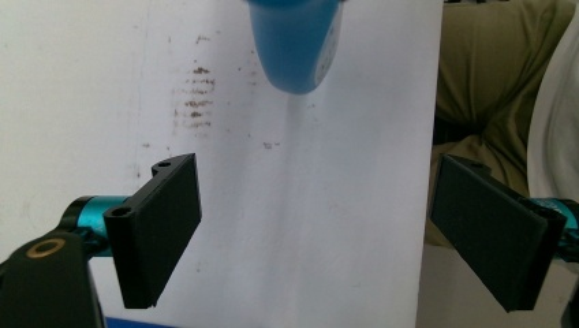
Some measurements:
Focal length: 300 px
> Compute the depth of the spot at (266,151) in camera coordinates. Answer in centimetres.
around 30 centimetres
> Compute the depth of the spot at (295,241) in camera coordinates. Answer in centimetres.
around 30 centimetres
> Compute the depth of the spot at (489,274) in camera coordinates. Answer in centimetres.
around 8 centimetres
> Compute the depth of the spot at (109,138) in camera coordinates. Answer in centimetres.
around 31 centimetres
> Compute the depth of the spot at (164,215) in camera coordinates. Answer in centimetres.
around 8 centimetres
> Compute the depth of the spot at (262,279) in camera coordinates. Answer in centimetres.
around 30 centimetres
